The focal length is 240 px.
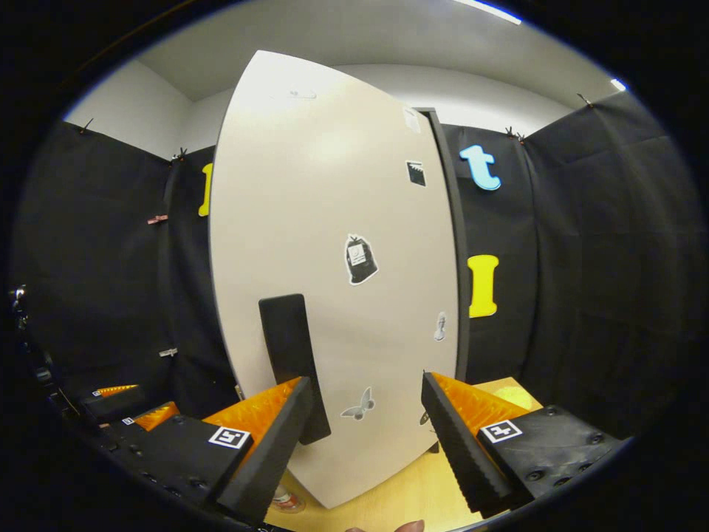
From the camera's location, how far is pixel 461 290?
1.174 ft

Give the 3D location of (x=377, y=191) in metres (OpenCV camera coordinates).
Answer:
(0.024, -0.090, 0.240)

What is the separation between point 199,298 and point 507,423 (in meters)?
0.96

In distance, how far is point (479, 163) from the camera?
0.86 metres

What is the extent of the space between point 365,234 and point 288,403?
17.4cm

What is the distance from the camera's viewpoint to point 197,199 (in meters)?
0.78

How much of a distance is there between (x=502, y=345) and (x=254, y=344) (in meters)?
1.13

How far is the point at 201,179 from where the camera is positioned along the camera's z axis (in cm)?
78.3

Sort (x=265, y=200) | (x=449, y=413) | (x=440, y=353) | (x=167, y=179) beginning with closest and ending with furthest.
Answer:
(x=449, y=413) → (x=265, y=200) → (x=440, y=353) → (x=167, y=179)

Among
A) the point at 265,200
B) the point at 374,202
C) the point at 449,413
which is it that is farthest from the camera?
the point at 374,202

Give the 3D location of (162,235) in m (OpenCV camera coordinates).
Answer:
(-0.762, -0.144, 0.715)

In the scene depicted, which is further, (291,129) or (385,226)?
(385,226)

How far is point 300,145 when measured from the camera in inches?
6.92

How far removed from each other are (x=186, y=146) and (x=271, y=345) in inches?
47.46

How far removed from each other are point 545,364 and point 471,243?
2.491 ft

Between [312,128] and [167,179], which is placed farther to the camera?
[167,179]

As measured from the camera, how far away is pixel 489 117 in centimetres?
80.0

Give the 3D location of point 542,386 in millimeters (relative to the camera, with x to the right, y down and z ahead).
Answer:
(900, 650, 729)

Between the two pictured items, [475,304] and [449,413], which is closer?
[449,413]

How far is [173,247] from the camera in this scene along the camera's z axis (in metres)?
0.74

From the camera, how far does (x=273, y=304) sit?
0.16m

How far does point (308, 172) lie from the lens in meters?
0.18

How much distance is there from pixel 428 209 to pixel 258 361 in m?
0.29
